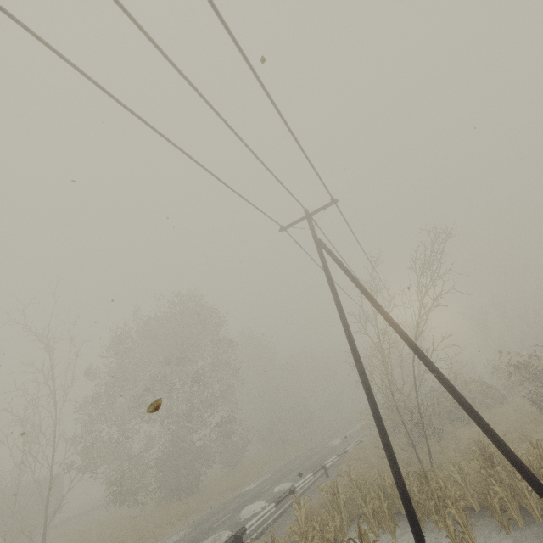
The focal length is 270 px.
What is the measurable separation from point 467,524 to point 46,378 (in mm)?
25169

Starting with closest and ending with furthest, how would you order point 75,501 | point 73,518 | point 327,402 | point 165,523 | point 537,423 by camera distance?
point 537,423 → point 165,523 → point 73,518 → point 327,402 → point 75,501

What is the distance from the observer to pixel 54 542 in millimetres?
23594

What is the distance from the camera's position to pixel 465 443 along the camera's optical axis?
16.1 meters

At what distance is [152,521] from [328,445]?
17853mm

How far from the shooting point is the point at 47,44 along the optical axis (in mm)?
4570

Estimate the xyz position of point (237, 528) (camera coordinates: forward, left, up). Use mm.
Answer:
(13680, 1689, -12932)

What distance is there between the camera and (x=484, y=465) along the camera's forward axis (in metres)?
9.83

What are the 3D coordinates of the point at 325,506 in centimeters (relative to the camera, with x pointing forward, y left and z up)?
(1359, -270, -1178)

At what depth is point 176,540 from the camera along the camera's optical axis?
48.4 ft

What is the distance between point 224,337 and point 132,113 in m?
25.6

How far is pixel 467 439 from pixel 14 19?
24.4m

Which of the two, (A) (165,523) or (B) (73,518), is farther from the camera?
(B) (73,518)

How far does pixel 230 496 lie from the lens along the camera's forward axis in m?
20.9

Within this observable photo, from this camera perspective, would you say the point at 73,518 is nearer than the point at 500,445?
No

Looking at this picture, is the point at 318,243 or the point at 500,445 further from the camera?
the point at 318,243

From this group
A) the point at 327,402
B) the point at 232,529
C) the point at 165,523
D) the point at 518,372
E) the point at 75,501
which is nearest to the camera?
the point at 232,529

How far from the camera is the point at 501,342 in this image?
111 feet

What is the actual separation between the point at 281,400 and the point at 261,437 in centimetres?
566

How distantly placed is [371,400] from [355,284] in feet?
13.1

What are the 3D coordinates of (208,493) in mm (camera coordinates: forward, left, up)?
(22578, 5256, -18451)

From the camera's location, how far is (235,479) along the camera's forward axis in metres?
24.4
